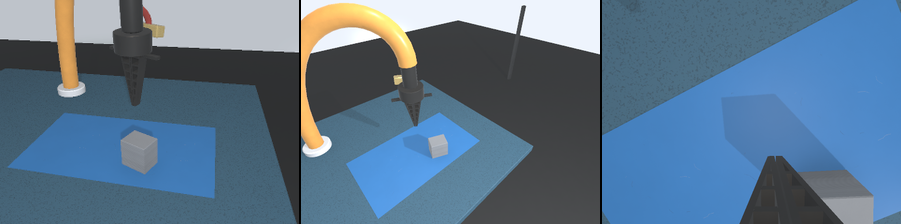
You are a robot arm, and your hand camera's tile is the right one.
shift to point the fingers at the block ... Right by 0.07 metres, then down by 0.04 metres
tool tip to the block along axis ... 0.03 metres
